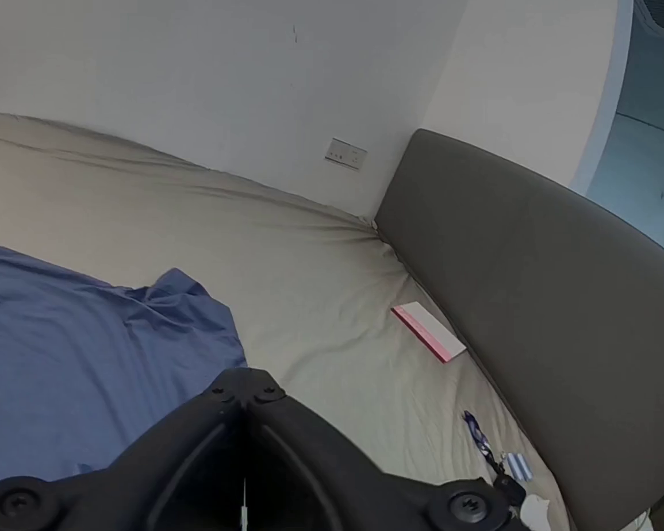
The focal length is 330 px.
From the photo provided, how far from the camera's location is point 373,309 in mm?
863

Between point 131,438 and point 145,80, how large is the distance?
127.0 cm

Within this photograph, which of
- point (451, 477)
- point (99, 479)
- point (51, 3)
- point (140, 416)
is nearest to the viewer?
point (99, 479)

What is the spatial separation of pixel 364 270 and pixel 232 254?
0.445 metres

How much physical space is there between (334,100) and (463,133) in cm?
55.0

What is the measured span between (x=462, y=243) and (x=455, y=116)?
58.3cm

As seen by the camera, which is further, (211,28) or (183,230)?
(211,28)

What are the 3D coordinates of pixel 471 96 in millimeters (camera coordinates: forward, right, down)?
(1149, 602, -647)

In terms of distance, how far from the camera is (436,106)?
4.408 feet

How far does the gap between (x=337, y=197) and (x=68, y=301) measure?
4.088 ft

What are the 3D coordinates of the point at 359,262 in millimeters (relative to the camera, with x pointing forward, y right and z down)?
(1095, 93, -10)

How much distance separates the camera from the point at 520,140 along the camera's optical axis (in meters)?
0.930

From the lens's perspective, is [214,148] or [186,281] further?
[214,148]

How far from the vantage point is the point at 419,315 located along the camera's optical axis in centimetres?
94.2

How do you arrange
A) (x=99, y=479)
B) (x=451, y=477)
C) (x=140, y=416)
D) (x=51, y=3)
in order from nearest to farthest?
(x=99, y=479), (x=140, y=416), (x=451, y=477), (x=51, y=3)

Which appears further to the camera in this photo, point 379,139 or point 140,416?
point 379,139

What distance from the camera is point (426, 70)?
1.297 meters

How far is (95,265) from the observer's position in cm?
49.6

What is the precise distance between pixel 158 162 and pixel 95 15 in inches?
27.86

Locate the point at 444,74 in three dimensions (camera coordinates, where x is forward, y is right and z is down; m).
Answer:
(1.307, 0.571, -0.848)

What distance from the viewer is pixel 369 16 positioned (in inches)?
43.69

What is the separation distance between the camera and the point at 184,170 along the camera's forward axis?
1.104 m

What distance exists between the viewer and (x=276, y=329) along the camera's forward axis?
24.34 inches
